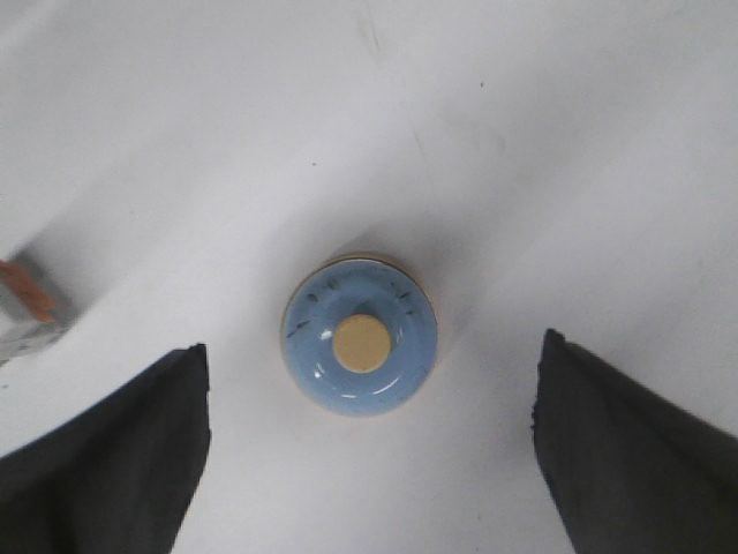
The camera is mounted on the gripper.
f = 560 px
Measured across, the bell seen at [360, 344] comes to 2.2 inches.
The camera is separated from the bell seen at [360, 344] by 7.5 inches.
